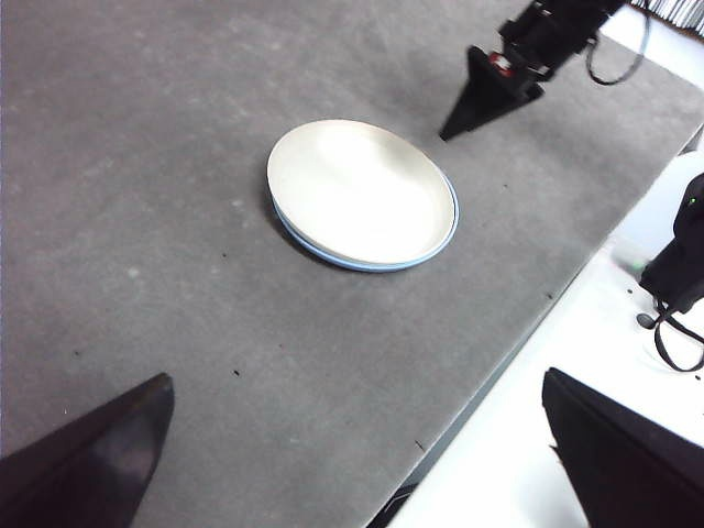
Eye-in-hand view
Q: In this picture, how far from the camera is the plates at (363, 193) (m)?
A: 0.552
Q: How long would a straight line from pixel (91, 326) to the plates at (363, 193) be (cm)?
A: 29.4
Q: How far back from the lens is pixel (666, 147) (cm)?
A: 72.8
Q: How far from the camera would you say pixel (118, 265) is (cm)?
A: 44.9
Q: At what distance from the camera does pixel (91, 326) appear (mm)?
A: 411
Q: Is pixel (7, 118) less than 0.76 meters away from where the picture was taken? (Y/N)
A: Y
